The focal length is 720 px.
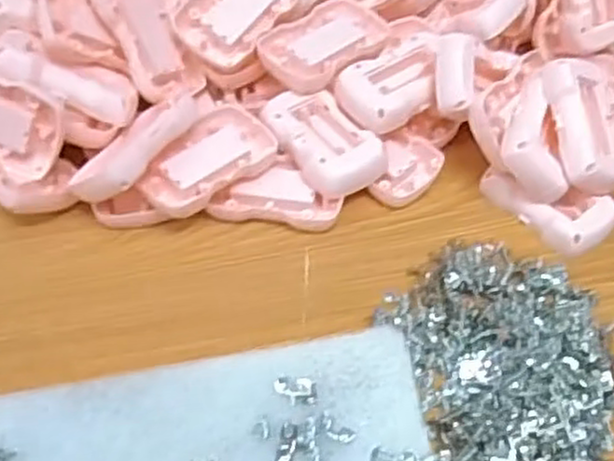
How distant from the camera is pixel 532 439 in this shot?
0.365 meters

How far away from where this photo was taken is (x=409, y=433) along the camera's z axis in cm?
36.7

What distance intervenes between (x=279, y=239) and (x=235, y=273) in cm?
3.7

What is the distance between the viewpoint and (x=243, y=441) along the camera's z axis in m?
0.360

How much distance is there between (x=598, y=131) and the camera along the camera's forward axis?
1.579ft

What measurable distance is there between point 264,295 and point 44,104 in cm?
16.8

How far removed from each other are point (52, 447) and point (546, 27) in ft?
1.503

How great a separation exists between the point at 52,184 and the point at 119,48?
10.2 cm

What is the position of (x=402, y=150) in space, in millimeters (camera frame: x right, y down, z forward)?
(65, -52, 495)

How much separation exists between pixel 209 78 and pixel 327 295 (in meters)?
0.190

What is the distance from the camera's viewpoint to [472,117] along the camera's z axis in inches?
18.51

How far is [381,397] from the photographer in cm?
38.1

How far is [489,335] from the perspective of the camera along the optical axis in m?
0.394

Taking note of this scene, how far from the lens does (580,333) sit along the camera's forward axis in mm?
405

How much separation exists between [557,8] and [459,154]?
15.0cm

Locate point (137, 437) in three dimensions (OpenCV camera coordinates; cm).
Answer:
(-8.6, 10.6, 36.3)

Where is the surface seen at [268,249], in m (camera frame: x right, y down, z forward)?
(-0.023, 0.014, 0.455)

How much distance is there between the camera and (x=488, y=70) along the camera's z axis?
49.5 cm
